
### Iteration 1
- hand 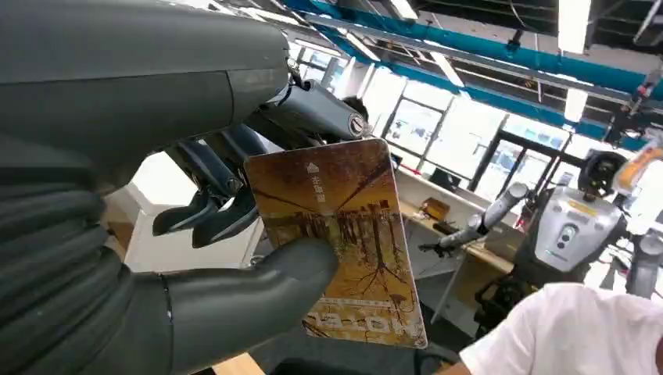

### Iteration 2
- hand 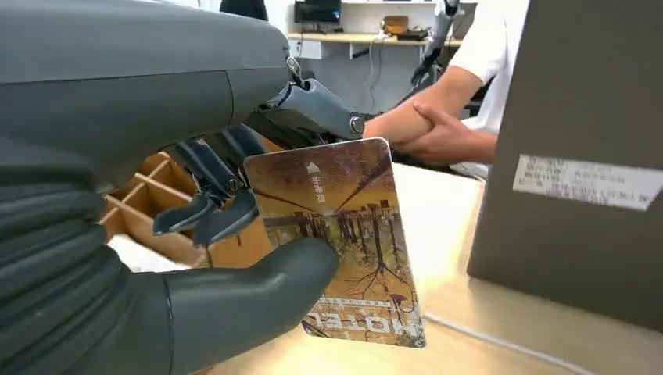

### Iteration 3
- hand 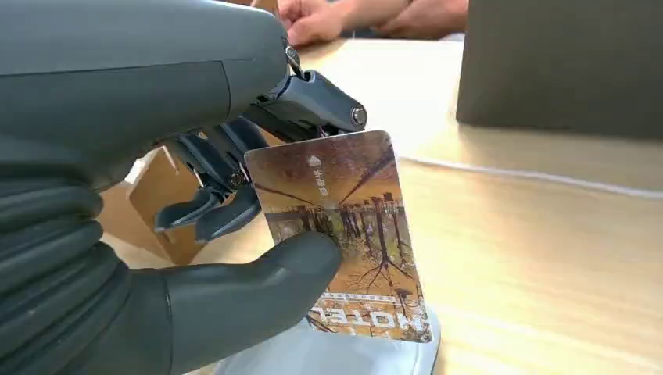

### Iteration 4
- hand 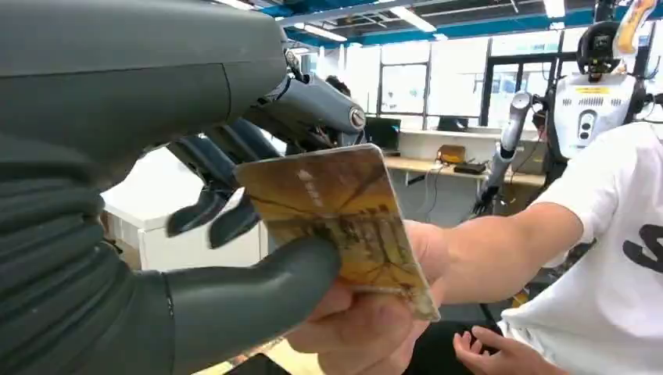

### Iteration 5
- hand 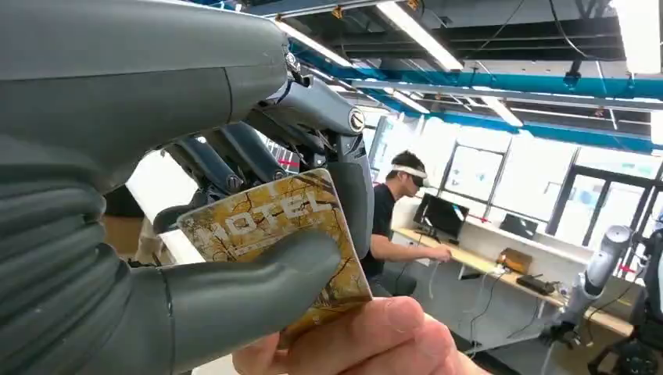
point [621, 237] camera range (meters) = 1.5
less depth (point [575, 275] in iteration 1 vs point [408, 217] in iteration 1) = point [575, 275] in iteration 1
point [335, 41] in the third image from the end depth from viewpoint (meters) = 0.5
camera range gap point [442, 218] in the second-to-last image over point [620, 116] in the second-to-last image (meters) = 1.4
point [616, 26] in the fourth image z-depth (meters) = 1.5
